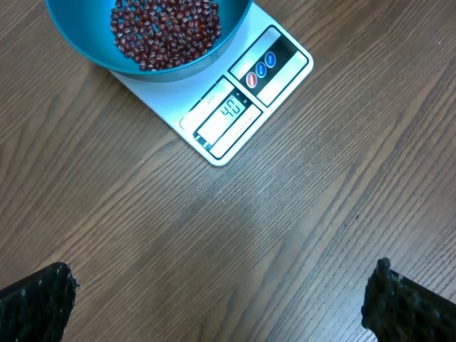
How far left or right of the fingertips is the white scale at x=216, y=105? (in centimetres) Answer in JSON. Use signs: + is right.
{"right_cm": -0.9}
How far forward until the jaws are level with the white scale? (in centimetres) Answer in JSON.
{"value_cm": 23.8}
